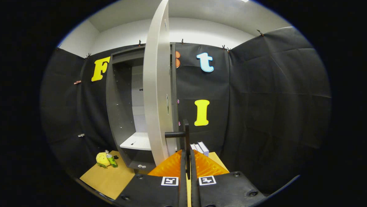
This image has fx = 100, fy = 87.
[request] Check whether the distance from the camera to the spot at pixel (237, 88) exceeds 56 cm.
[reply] Yes
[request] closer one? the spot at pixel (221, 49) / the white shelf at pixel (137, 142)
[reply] The white shelf at pixel (137, 142)
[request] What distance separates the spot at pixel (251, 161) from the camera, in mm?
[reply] 669 mm
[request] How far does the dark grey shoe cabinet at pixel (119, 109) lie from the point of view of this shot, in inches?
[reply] 21.3 in
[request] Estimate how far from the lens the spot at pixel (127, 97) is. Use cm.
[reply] 65.0 cm
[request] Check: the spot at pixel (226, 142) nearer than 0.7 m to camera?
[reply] No
